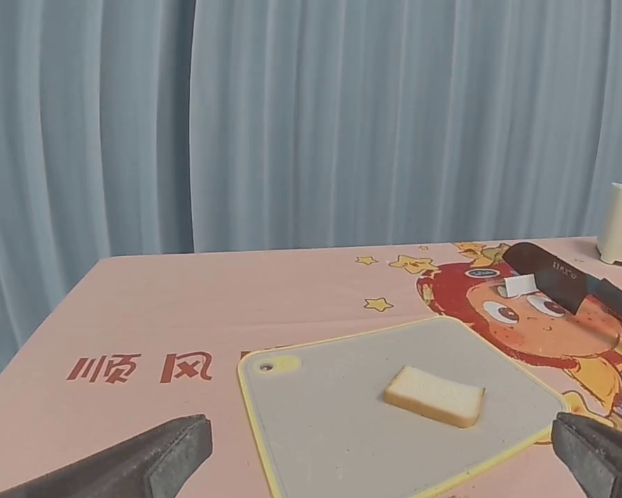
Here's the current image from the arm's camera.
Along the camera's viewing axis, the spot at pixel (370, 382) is 31.6 cm out.
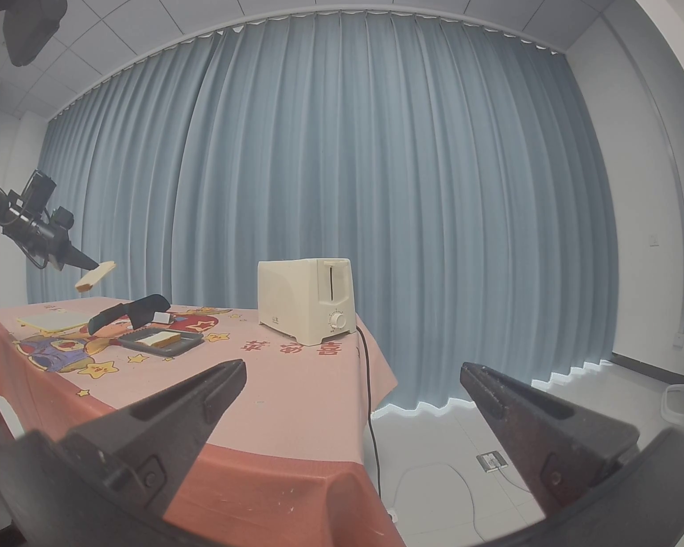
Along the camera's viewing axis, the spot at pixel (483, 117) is 111.2 cm out.
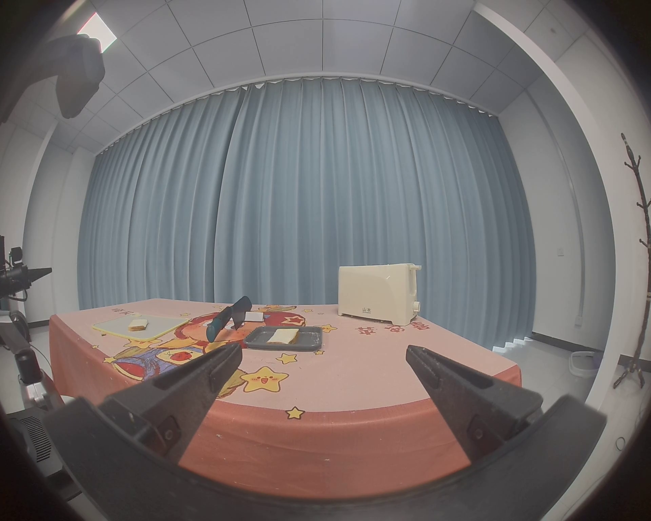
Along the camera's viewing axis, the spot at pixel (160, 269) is 122.7 cm out.
